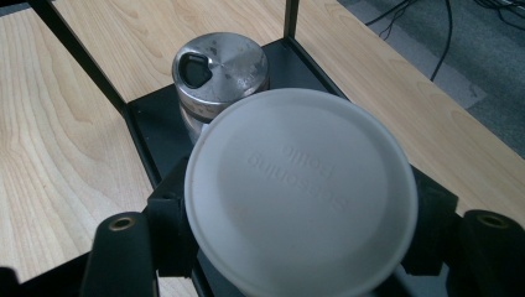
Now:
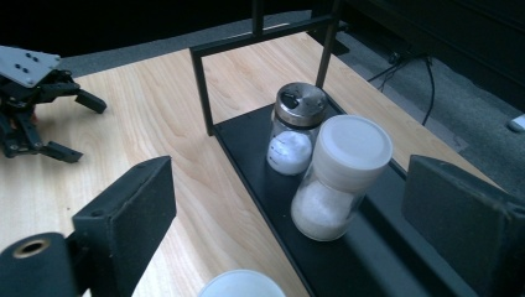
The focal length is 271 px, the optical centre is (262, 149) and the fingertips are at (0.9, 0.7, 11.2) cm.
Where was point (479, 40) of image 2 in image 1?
out of view
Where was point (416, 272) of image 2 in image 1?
out of view
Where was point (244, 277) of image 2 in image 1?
out of view
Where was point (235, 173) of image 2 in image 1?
[148, 179]
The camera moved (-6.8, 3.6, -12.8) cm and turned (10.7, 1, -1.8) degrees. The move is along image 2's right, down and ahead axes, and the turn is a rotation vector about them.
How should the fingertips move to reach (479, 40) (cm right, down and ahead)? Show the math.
Same point in image 1: out of view, so can't triangulate
Depth ≈ 22.8 cm
Right of the camera ≈ 18.5 cm
Down from the camera ≈ -9.3 cm
Offset = (right, down, depth) − fingertips = (18.5, -9.3, 22.8) − (0.9, 0.7, 11.2) = (17.6, -10.0, 11.6) cm
Between the fingers? no
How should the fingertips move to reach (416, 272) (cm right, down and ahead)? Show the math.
Same point in image 1: out of view, so can't triangulate
Depth ≈ 28.2 cm
Right of the camera ≈ 16.3 cm
Down from the camera ≈ 13.1 cm
Offset = (right, down, depth) − fingertips = (16.3, 13.1, 28.2) − (0.9, 0.7, 11.2) = (15.4, 12.4, 17.0) cm
Between the fingers? no
